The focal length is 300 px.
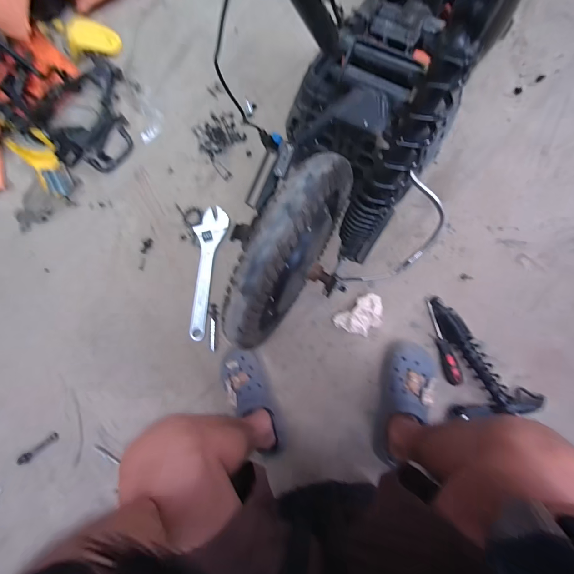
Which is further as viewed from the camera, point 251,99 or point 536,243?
point 251,99

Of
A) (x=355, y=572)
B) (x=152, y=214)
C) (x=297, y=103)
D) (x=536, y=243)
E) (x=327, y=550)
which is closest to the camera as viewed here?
(x=355, y=572)

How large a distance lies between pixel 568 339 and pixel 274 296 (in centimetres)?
66.0

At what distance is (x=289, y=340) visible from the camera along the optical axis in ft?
2.389

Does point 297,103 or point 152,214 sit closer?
point 297,103

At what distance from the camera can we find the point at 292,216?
384 millimetres

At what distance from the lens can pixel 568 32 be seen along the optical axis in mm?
740

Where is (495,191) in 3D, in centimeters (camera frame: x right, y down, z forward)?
(48.9, -22.5, 72.5)

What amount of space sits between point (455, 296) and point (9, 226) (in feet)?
4.202

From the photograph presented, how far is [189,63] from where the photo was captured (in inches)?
35.00

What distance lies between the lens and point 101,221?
0.838m

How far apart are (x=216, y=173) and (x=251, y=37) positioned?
42.4cm

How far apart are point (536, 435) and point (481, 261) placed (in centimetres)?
50.6

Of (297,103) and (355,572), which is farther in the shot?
(297,103)

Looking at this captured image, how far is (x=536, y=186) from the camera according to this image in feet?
2.356

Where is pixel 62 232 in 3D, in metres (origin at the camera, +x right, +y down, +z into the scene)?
(-0.663, -0.161, 0.849)

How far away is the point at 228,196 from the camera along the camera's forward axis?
806 millimetres

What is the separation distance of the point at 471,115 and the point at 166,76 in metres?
0.858

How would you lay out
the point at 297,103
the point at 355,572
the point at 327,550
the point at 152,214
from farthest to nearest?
the point at 152,214 > the point at 297,103 > the point at 327,550 > the point at 355,572

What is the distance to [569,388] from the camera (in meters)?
0.648

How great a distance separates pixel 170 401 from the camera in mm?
763

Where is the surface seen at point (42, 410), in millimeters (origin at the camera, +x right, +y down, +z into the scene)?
(-642, 323, 748)

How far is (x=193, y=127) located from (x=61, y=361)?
744 millimetres
